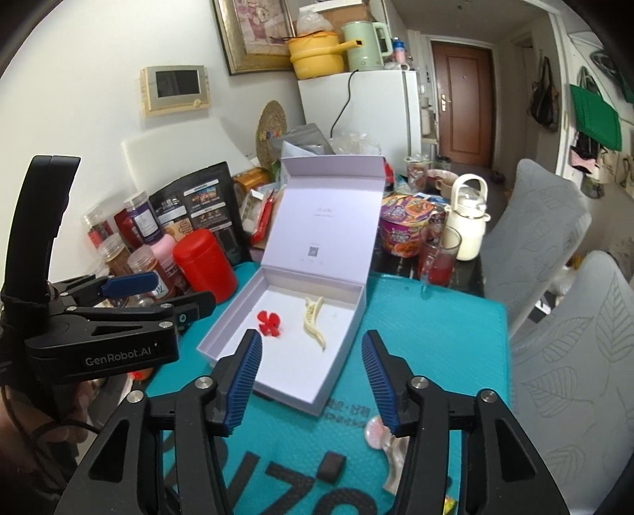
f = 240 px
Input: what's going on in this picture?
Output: black gripper jaws with blue pads reach over a teal-covered table where an open white box holds a small red item and a pale yellow one, with jars, a kettle and chairs around it in a home.
Input: How far into the scene is the small black block at (332, 468), counting from the camera, in cm? No need to be exact. Return JSON.
Output: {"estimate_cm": 22}
Input: What's the depth of pixel (486, 181) in this frame, in cm? No need to be exact. Return JSON.
Output: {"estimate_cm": 245}
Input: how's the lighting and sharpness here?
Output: it's evenly lit and mostly clear, with the far background a little softer.
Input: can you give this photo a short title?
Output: gripper over an open white box
